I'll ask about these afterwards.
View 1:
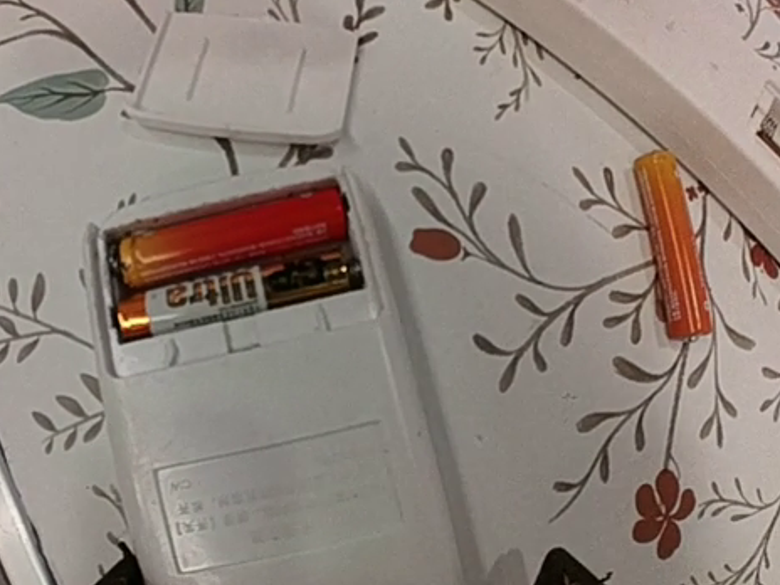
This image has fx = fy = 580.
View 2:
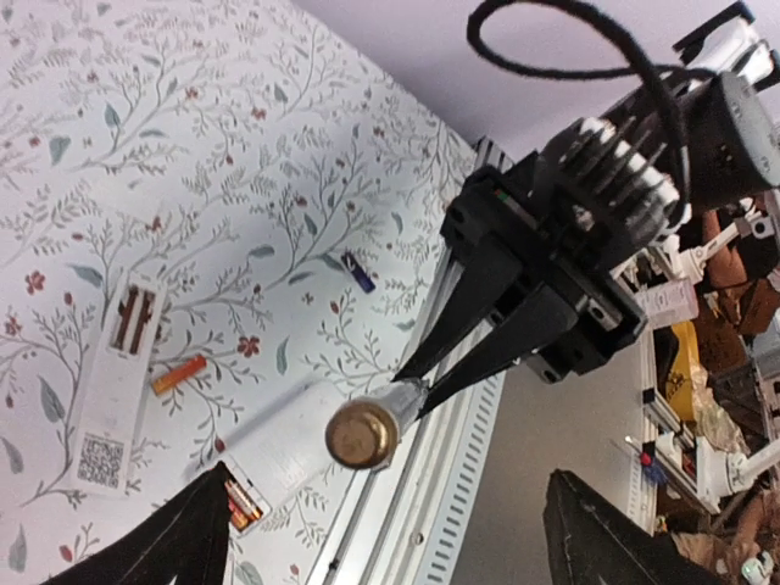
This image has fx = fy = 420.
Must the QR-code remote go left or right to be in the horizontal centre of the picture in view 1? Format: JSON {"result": "left"}
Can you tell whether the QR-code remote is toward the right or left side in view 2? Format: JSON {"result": "left"}
